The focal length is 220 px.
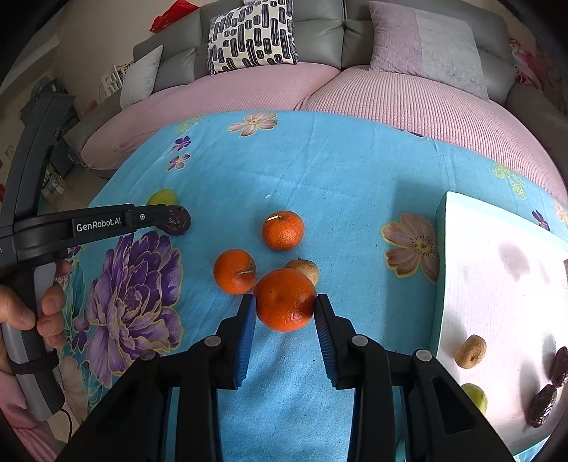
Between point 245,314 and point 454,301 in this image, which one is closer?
point 245,314

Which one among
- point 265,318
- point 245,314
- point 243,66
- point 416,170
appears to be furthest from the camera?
point 243,66

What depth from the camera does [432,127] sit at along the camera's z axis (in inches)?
11.11

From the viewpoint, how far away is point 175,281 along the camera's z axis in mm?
188

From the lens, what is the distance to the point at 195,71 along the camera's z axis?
2.780 feet

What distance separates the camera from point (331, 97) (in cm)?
37.1

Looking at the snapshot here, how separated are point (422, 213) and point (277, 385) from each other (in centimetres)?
20.2

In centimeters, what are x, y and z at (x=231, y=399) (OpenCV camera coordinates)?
(-3.8, 11.4, 12.7)

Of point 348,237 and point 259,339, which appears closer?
point 259,339

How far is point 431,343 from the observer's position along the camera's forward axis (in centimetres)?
11.6

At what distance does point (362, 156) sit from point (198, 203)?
0.681ft

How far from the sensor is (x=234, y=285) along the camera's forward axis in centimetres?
15.8

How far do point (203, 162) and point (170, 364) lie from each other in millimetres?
285

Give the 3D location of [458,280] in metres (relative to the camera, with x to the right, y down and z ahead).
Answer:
(0.149, 0.031, 0.140)

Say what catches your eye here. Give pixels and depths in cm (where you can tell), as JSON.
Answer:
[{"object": "green fruit", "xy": [475, 396]}, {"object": "small brown fruit", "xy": [303, 270]}, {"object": "blue flowered cloth", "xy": [354, 171], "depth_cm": 22.8}, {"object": "tan round fruit", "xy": [470, 351]}]

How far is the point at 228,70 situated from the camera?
0.636m

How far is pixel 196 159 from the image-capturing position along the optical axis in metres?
0.297

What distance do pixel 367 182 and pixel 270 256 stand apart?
0.131 metres
